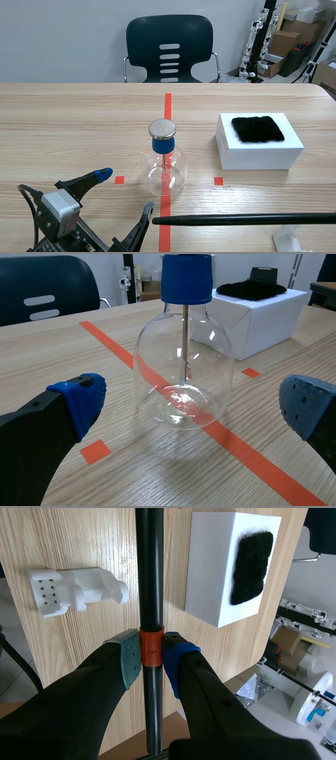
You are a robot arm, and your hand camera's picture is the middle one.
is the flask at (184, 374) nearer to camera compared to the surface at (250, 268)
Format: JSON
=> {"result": true}
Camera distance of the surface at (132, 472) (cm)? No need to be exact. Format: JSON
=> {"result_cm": 16}
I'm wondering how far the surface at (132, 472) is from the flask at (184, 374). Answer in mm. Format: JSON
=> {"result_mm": 85}
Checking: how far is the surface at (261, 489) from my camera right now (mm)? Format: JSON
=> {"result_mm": 152}
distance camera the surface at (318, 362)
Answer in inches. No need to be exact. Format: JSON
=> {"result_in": 12}
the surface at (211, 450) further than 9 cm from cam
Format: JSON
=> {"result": true}
